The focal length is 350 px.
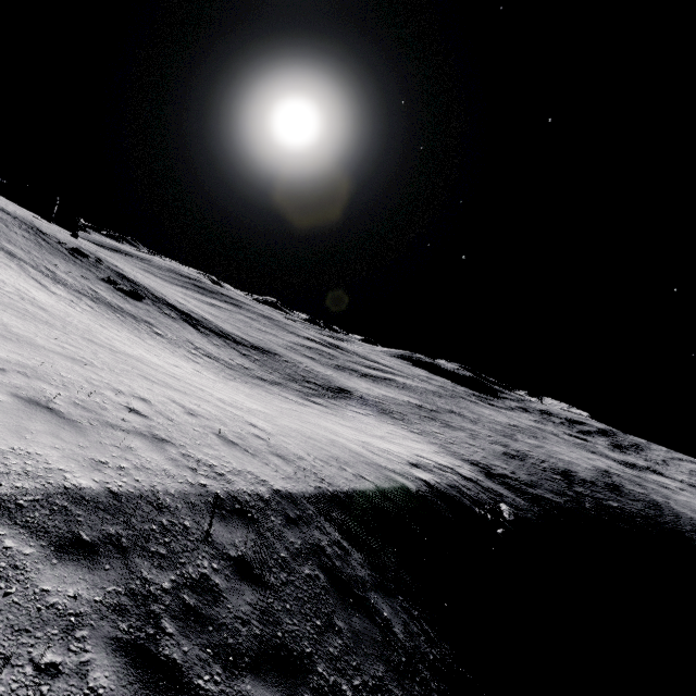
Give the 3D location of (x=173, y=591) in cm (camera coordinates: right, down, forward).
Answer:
(-208, 290, 415)

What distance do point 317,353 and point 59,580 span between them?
7655 cm

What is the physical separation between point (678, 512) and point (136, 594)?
65870 millimetres

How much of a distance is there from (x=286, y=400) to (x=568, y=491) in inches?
1382

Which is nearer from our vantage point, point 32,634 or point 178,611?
point 32,634

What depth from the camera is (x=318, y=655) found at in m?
5.11

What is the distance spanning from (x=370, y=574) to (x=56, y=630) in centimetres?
663

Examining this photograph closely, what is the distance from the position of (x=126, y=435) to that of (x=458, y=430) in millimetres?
50684

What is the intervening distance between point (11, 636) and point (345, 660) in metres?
4.58

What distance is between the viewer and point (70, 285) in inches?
1094

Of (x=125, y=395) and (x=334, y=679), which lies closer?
(x=334, y=679)

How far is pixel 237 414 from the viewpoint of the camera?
40.9ft

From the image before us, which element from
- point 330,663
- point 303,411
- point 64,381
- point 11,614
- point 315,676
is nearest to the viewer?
point 11,614

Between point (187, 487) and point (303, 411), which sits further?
point (303, 411)

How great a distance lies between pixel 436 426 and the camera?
156ft

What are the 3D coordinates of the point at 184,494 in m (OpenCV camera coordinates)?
(-2.57, 2.30, 5.46)

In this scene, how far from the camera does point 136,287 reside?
43.6 meters

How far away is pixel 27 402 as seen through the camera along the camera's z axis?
5348 millimetres

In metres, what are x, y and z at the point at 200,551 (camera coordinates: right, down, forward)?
(-2.07, 2.86, 4.88)

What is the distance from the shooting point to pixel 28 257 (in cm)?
2756

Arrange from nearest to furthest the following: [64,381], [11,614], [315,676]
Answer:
[11,614]
[315,676]
[64,381]

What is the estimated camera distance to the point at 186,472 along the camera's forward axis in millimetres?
6086

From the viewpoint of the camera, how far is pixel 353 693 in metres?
5.10
